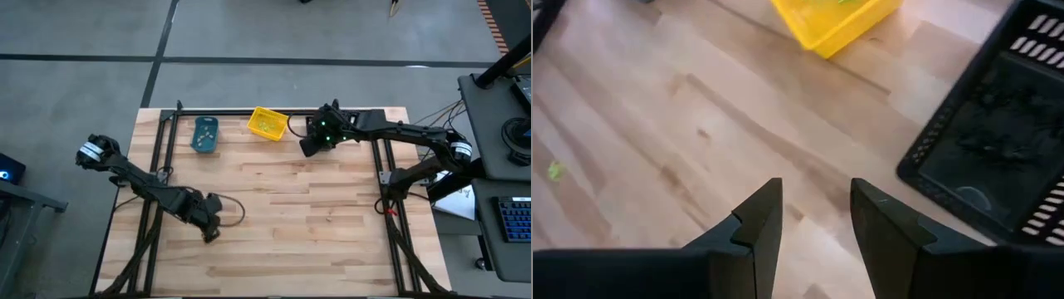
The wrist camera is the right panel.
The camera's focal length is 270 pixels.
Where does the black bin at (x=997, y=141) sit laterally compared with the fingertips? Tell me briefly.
Approximately 15.4 cm to the right.
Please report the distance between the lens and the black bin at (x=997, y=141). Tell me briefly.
Maybe 22.1 cm.
